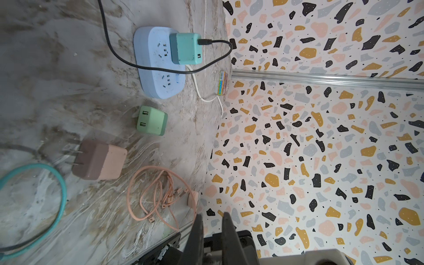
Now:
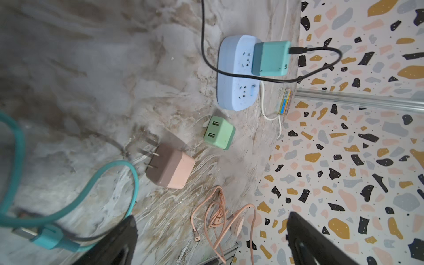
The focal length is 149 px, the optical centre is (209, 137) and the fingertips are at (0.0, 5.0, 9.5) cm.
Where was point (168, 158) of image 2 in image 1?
[93, 152]
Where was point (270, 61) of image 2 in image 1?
[185, 51]
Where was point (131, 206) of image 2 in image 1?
[62, 205]
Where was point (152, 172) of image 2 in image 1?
[78, 169]
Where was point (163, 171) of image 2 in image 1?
[89, 165]
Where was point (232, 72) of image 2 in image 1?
[144, 65]
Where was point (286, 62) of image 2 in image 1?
[199, 52]
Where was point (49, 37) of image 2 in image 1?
out of view
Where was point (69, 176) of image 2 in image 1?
out of view
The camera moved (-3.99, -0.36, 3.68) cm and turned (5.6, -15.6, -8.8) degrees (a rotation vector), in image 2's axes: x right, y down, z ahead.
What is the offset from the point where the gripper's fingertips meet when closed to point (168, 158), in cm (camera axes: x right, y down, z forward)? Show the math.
In image 1: (93, 152)
Lens distortion: small
Corrected for the turn = (93, 152) rotated by (-5.6, 15.6, 8.8) degrees = (145, 151)
Disparity in x = 145 - 168 = -23 px
Pixels from centre = 145 - 209 = -64 px
Depth = (focal length * move right - pixels from centre * move ahead) / disparity = (149 * (-3.99) - (-64) * 3.68) / (-23) = (-594.51 - (-235.52)) / (-23) = -358.99 / (-23) = 15.6 cm
Right of the camera: about -4.2 cm
Down from the camera: about 2.0 cm
Offset = (right, down, depth) - fingertips = (-4.2, 2.0, 15.6) - (0.0, 5.0, 9.5) = (-4.2, -3.0, 6.1) cm
Between the fingers? no
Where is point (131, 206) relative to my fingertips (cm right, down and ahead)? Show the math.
In image 1: (62, 205)
Lens distortion: small
Corrected for the turn = (62, 205) rotated by (-5.6, 15.6, 8.8) degrees = (115, 191)
Disparity in x = 115 - 131 = -16 px
Pixels from centre = 115 - 209 = -94 px
Depth = (focal length * move right - pixels from centre * move ahead) / disparity = (149 * (-3.99) - (-94) * 3.68) / (-16) = (-594.51 - (-345.92)) / (-16) = -248.59 / (-16) = 15.5 cm
Right of the camera: about -8.1 cm
Down from the camera: about 6.7 cm
Offset = (right, down, depth) - fingertips = (-8.1, 6.7, 15.5) - (0.0, 5.0, 9.5) = (-8.1, 1.7, 6.0) cm
Between the fingers? no
